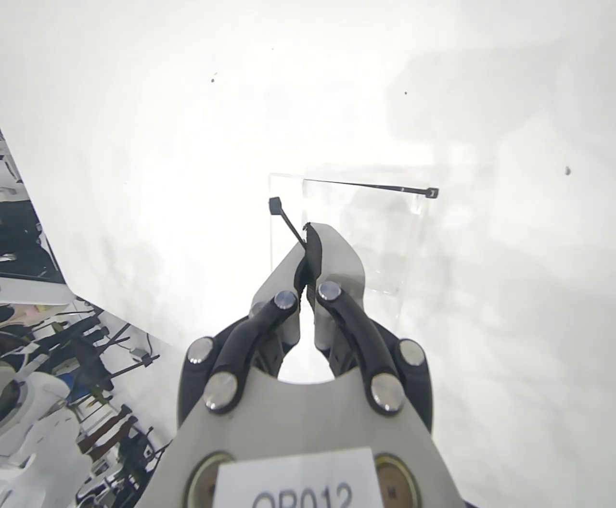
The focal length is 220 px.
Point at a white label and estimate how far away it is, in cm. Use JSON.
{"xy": [330, 478], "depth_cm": 4.3}
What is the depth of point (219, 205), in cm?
21.9
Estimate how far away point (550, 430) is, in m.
0.148
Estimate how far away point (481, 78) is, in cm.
11.3
